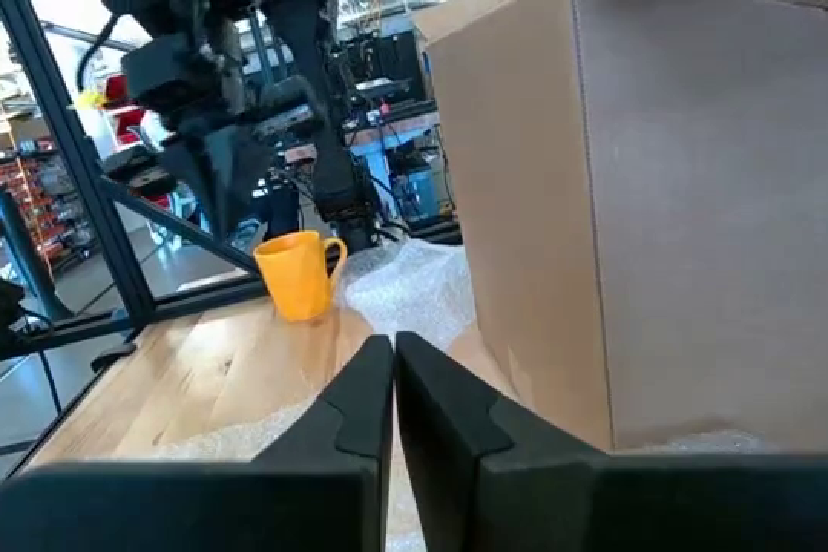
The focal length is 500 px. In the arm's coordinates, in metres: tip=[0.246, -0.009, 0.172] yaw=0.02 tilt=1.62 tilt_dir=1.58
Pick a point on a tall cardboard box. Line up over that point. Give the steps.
Tall cardboard box: at (640, 112)
Spot straight below the gripper: below the picture
Offset right in the picture ≈ 0.104 m
Offset up in the picture ≈ 0.086 m
Picture right, in the arm's axes = (cos(yaw), sin(yaw)) = (cos(0.02), sin(0.02)) = (1.000, 0.020)
Picture up, in the arm's axes = (-sin(yaw), cos(yaw)) = (-0.020, 1.000)
Move = offset right × picture right + offset up × picture up = 0.104 × (1.000, 0.020) + 0.086 × (-0.020, 1.000) = (0.102, 0.088) m
Goal = tip + move = (0.246, -0.009) + (0.102, 0.088) = (0.348, 0.079) m
Distance to move = √(0.102² + 0.088²) = 0.135 m
Lined up already (within 0.02 m)? 0.135 ≥ 0.02, so no
